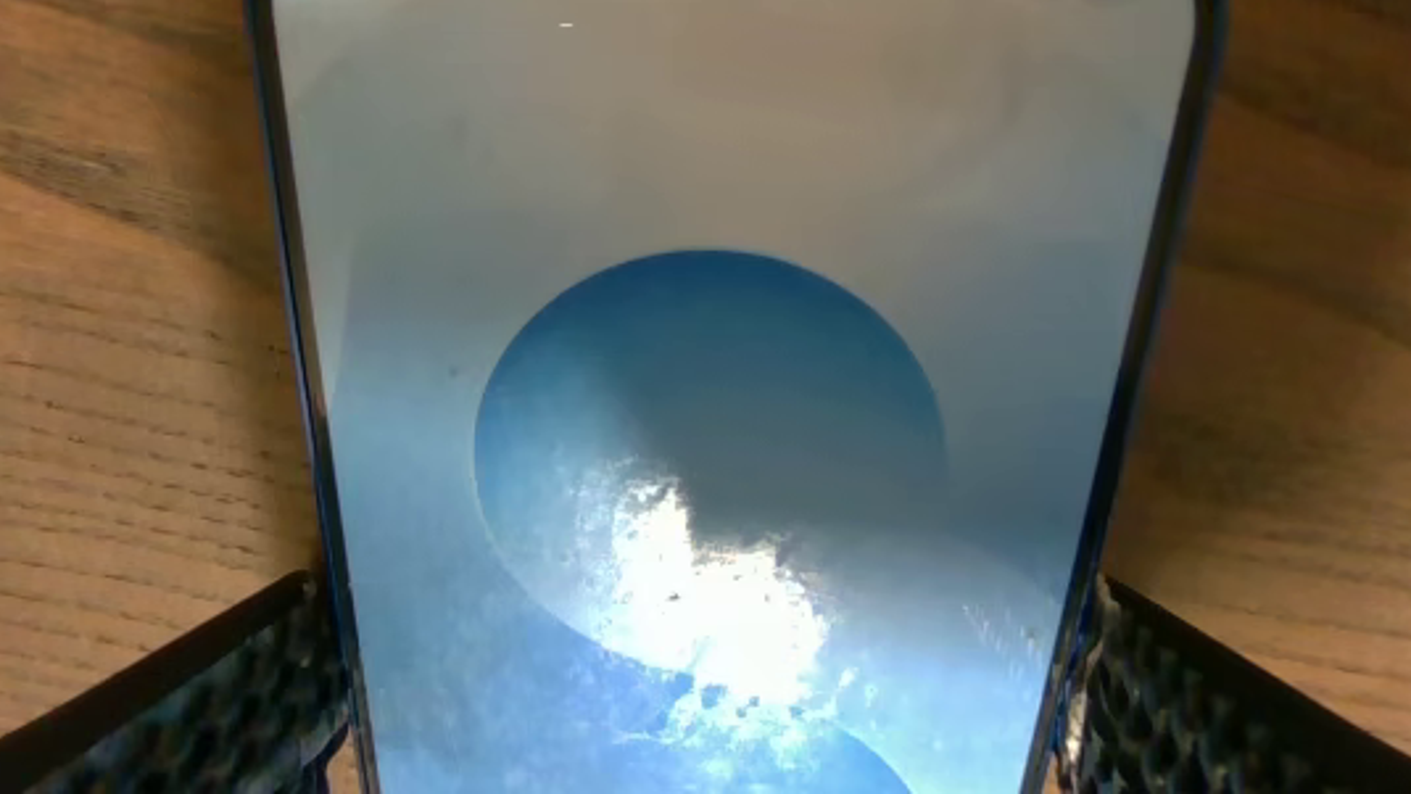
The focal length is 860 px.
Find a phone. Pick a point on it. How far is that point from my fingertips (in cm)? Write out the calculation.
Where the fingertips would meet: pixel (694, 623), depth ≈ 9.5 cm
Phone: pixel (734, 146), depth ≈ 6.9 cm
Forward = object depth - fingertip depth = 6.9 - 9.5 = -2.6 cm
Right of the fingertips ≈ 0.3 cm
Down from the fingertips ≈ -4.8 cm
Distance = sqrt(forward^2 + right^2 + down^2) = sqrt((-2.6)^2 + 0.3^2 + (-4.8)^2) = 5.5 cm
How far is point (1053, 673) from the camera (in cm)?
8.8
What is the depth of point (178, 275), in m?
0.08
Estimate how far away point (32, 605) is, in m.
0.10
